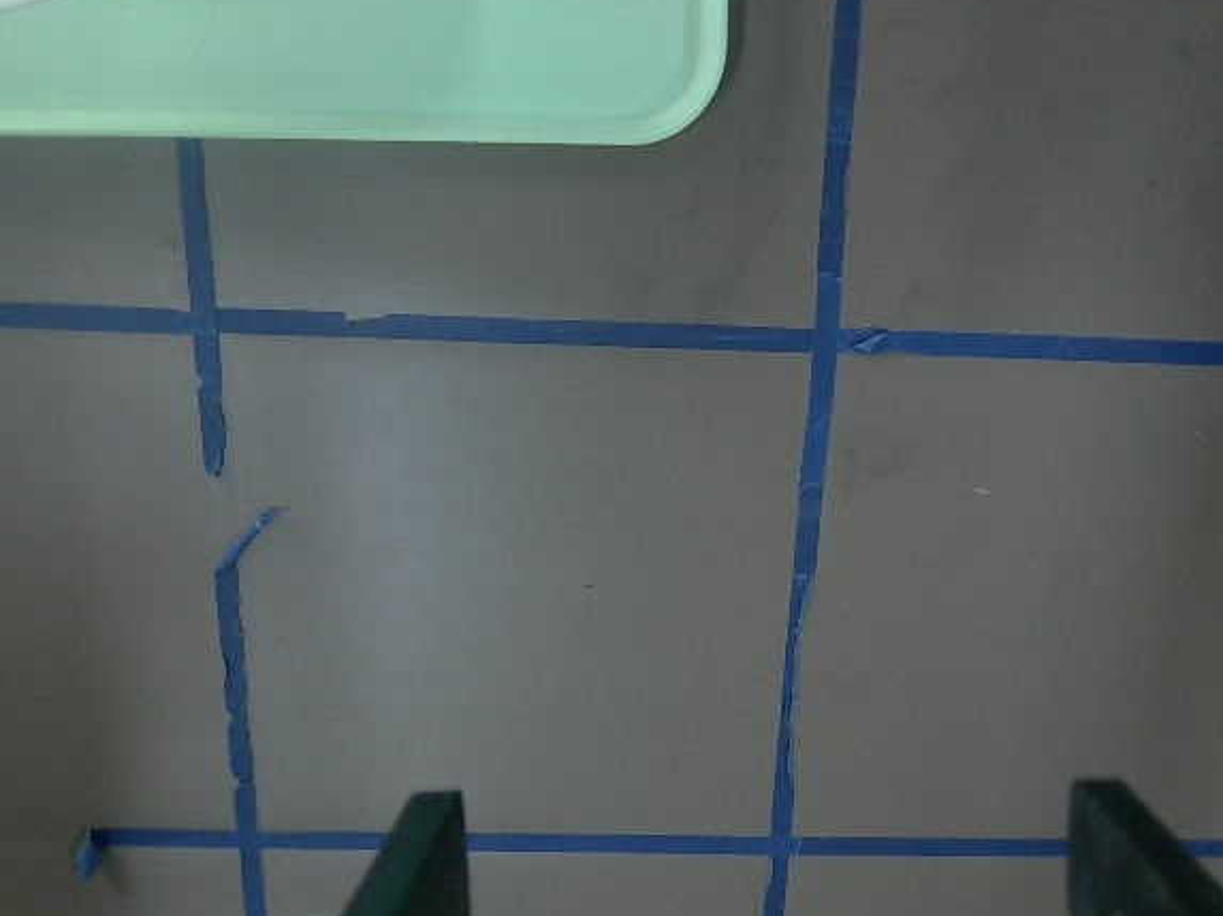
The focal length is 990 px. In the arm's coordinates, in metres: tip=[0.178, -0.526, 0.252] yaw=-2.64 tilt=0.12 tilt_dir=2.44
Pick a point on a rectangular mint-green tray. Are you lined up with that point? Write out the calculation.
Rectangular mint-green tray: pixel (252, 37)
Spot straight below the gripper: (694, 463)
Offset right in the picture ≈ -0.153 m
Offset up in the picture ≈ 0.164 m
Picture right, in the arm's axes = (cos(yaw), sin(yaw)) = (cos(-2.64), sin(-2.64)) = (-0.877, -0.481)
Picture up, in the arm's axes = (-sin(yaw), cos(yaw)) = (0.481, -0.877)
Move = offset right * picture right + offset up * picture up = -0.153 * (-0.877, -0.481) + 0.164 * (0.481, -0.877) = (0.213, -0.070) m
New position = tip + move = (0.178, -0.526) + (0.213, -0.070) = (0.391, -0.596) m
Distance to move = sqrt(0.213^2 + (-0.070)^2) = 0.224 m
Lined up (within 0.02 m)? 0.224 >= 0.02, so no
